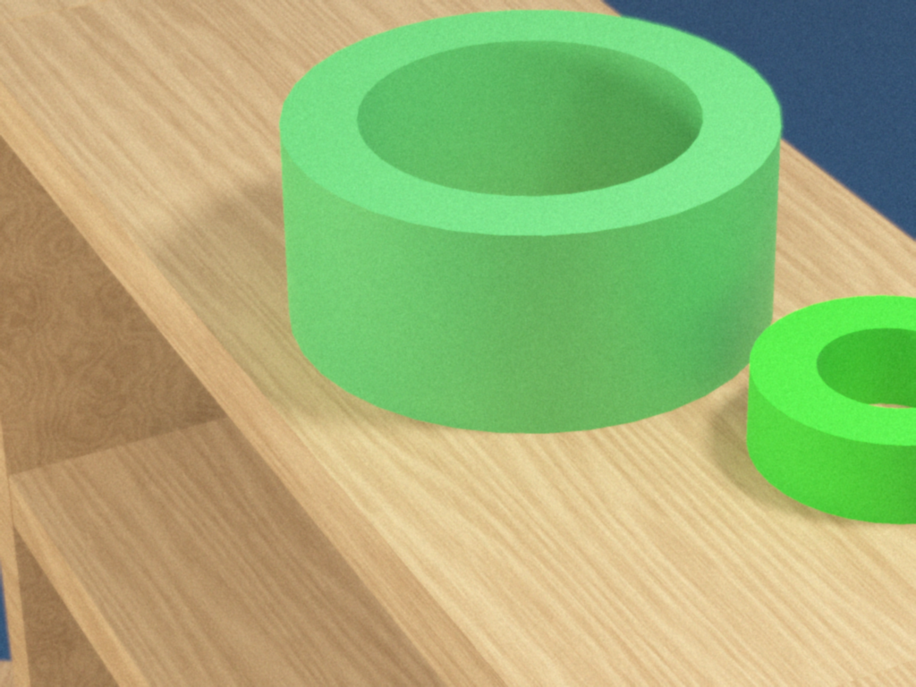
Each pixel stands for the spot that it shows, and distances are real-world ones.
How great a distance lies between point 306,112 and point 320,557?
0.218m

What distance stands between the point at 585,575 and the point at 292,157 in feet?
0.383

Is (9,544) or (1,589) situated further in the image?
(1,589)

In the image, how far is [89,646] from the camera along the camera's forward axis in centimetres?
93.3

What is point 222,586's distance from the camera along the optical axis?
2.755ft

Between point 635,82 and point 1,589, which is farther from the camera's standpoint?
point 1,589

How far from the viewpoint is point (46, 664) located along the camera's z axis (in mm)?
928

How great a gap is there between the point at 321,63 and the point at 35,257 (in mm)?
200

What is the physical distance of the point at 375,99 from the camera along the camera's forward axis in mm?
676

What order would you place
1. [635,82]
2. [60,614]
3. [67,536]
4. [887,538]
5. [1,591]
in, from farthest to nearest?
[1,591] → [60,614] → [67,536] → [635,82] → [887,538]

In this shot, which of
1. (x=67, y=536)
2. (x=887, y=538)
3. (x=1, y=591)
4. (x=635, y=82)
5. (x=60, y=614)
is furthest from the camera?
(x=1, y=591)

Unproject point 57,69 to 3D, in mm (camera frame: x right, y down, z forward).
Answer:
(-106, -72, 795)

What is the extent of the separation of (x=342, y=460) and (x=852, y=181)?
7.600ft

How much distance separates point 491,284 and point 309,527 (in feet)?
0.844

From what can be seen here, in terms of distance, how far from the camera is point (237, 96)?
77.9 cm

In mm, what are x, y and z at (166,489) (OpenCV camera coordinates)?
(-85, 43, 882)

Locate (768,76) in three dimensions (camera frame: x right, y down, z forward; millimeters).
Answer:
(320, -275, 3104)

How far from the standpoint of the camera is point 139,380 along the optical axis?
0.895 m

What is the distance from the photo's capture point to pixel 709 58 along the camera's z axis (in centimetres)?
68.3

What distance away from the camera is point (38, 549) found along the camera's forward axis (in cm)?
87.9

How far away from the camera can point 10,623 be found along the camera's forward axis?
0.934 m

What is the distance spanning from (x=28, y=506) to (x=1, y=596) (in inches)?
58.58
